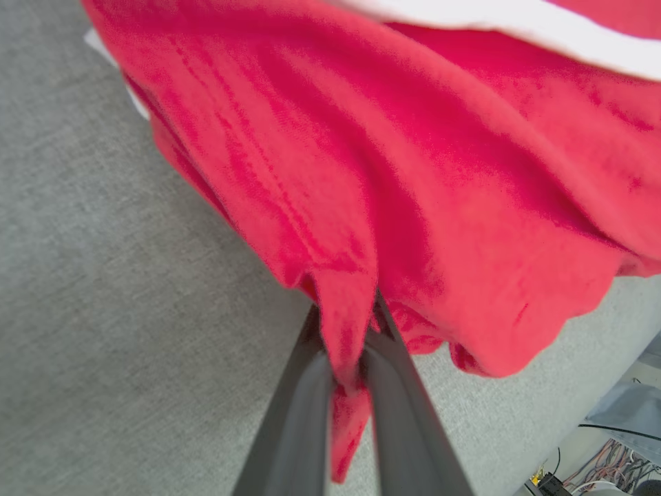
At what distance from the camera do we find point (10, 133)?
8.8cm

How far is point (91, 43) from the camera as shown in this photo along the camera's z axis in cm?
9.0

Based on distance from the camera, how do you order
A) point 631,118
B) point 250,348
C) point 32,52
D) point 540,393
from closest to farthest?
point 32,52 < point 250,348 < point 631,118 < point 540,393

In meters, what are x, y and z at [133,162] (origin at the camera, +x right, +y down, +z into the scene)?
(-0.055, -0.024, 0.098)

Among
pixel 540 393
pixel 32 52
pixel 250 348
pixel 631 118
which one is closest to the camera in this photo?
pixel 32 52

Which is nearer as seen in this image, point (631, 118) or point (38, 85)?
point (38, 85)

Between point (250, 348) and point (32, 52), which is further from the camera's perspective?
point (250, 348)

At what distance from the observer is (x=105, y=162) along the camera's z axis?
0.096 metres

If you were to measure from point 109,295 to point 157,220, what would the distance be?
26 millimetres

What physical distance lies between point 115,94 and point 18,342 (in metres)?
0.073

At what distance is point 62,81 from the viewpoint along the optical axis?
0.295 feet

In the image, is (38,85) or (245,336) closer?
(38,85)

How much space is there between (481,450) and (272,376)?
148 mm

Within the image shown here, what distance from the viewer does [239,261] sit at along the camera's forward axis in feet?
0.372

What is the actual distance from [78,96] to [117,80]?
0.43 inches

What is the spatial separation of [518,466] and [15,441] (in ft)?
0.852

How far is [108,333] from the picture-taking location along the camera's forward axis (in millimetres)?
103

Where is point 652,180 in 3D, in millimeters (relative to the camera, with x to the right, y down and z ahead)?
(174, -36, 165)

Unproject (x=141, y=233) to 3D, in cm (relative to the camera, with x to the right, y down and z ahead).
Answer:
(-5.4, -0.4, 10.2)

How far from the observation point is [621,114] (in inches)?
6.21

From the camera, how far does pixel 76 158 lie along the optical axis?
0.094 metres

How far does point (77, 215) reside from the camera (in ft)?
0.315
